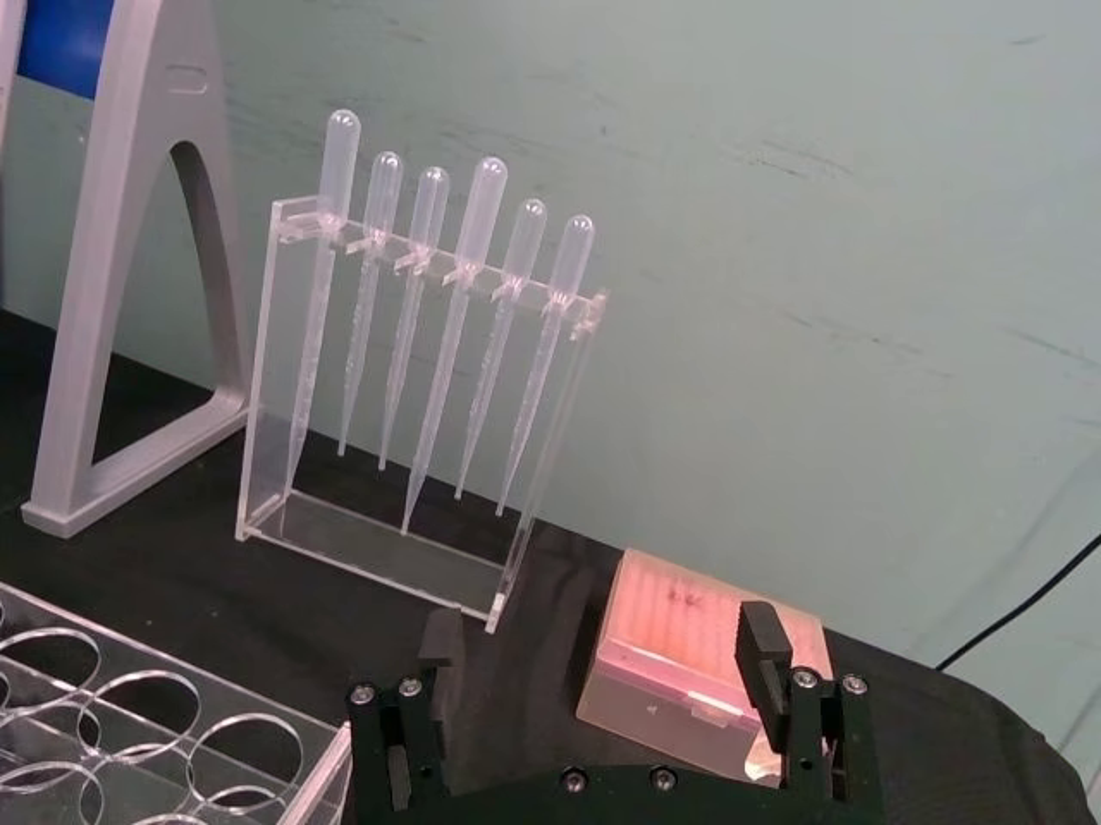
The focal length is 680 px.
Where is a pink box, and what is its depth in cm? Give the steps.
Location: (690, 643)
Endpoints: (671, 753), (727, 583)
Span in the image = √((727 - 671)² + (753 - 583)²) = 179 px
Actual span ≈ 9.1 cm
Distance = focal length · actual span / span in the image = 680 · 9.1 / 179 = 34.6 cm
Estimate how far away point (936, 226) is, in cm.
60.6
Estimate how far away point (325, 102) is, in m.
0.703
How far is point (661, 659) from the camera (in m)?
0.315
